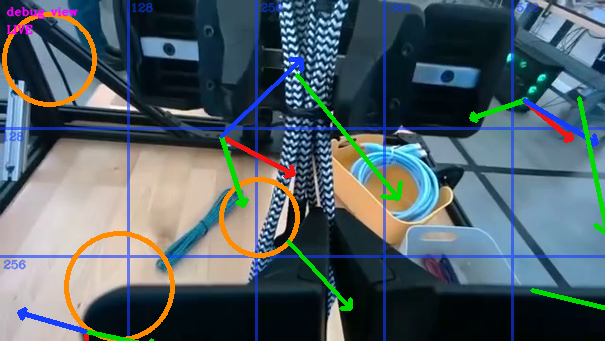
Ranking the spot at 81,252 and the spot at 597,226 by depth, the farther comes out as the spot at 597,226.
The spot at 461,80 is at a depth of 15cm.
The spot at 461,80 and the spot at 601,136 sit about 396cm from each other.
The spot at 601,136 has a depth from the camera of 293cm.
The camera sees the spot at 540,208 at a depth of 198cm.
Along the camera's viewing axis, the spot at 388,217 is 46cm out.
